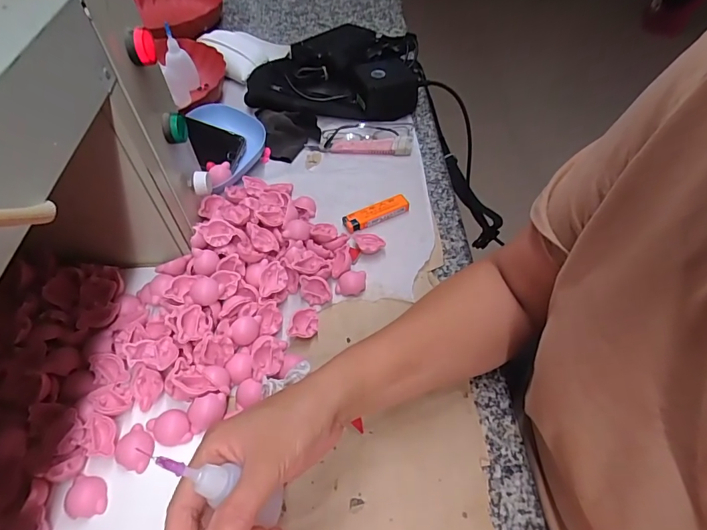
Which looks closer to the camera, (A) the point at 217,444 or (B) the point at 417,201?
(A) the point at 217,444

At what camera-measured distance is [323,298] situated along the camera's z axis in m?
0.441

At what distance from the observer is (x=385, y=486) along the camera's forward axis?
13.49 inches

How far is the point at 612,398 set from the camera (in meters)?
0.249

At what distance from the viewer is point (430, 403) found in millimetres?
379

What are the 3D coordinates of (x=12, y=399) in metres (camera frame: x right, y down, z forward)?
(-0.290, 0.114, 0.358)

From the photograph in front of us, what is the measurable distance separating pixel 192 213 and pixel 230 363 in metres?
0.175

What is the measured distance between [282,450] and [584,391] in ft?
0.615

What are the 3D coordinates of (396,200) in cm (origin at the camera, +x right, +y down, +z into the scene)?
(5.2, -7.8, 51.3)

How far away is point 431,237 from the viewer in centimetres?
49.1

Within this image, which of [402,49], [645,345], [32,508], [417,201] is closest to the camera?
[645,345]

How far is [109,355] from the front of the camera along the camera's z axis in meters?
0.377

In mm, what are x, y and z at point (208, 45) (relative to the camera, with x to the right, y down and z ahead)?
(-255, -386, 733)

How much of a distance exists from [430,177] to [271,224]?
219mm

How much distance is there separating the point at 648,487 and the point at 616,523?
31mm

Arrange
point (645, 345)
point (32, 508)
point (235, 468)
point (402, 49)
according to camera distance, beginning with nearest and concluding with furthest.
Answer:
point (645, 345)
point (235, 468)
point (32, 508)
point (402, 49)

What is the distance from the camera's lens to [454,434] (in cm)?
36.5

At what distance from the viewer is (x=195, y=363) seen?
383 mm

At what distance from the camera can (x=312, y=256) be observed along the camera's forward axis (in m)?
0.451

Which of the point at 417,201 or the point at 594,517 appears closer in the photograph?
the point at 594,517

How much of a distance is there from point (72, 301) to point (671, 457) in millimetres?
487

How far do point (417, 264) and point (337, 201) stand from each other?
13.5 centimetres
